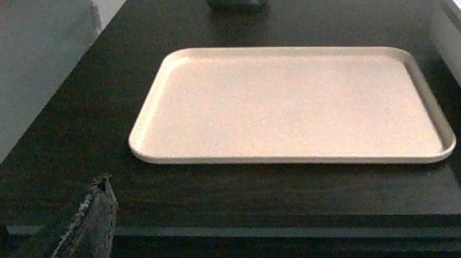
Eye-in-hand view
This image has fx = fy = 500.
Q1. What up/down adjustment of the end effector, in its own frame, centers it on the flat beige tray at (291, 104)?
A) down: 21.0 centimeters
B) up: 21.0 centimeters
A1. A) down: 21.0 centimeters

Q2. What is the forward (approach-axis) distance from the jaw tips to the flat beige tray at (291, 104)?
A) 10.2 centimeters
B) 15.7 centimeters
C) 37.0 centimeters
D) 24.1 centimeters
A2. C) 37.0 centimeters

